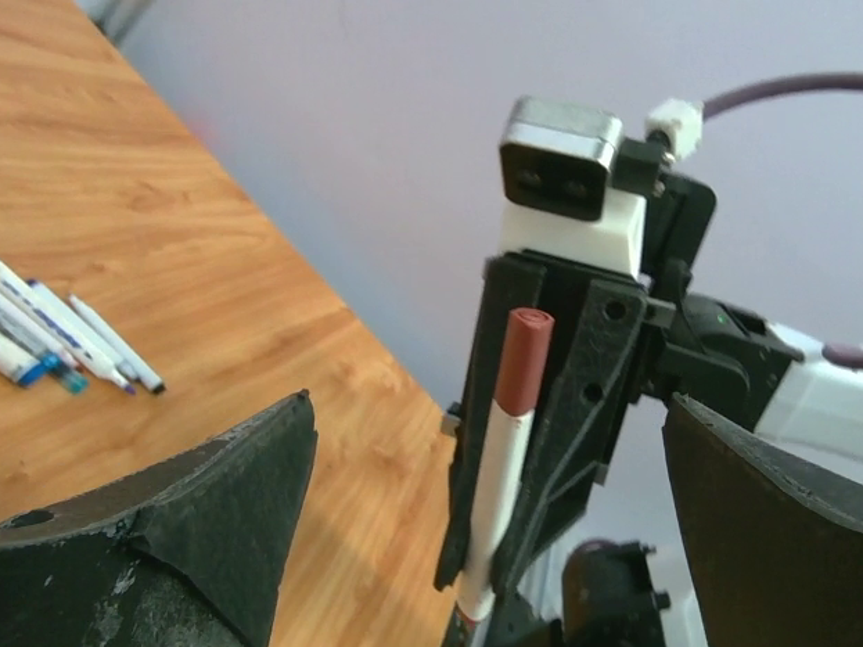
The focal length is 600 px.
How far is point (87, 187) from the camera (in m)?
0.466
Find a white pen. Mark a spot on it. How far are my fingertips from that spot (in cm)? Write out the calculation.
Where the fingertips would meet: at (491, 408), depth ≈ 14.9 cm
White pen: at (150, 377), depth ≈ 38.2 cm
Ahead = object depth - fingertip depth = 38.2 - 14.9 = 23.3 cm
Right of the fingertips ≈ -22.1 cm
Down from the fingertips ≈ 0.8 cm
Distance = √(ahead² + right² + down²) = √(23.3² + (-22.1)² + 0.8²) = 32.1 cm
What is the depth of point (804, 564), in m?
0.083
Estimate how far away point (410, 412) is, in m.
0.637
